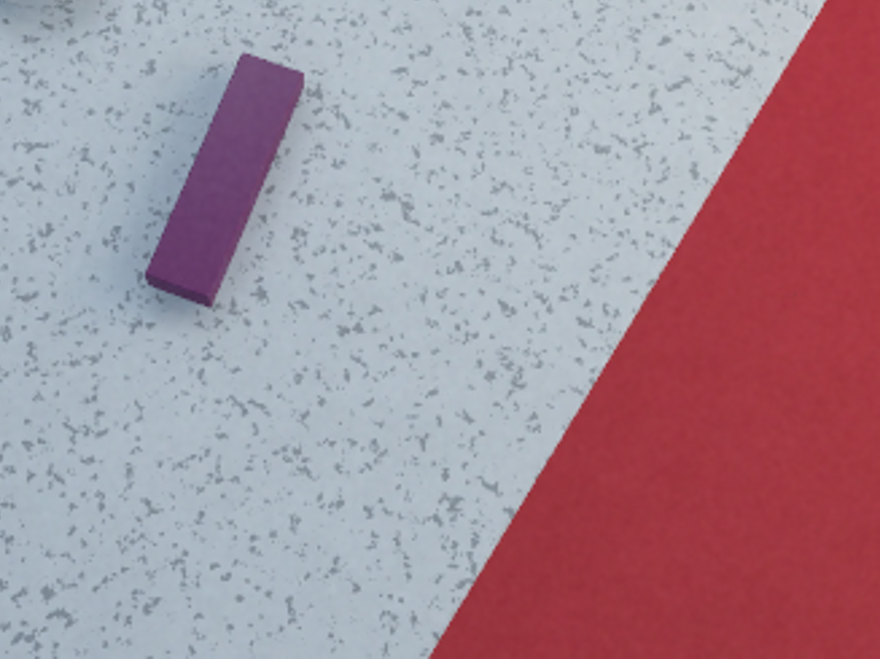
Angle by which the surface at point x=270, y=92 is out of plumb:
90 degrees
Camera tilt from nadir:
16 degrees
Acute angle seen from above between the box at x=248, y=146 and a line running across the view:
70 degrees
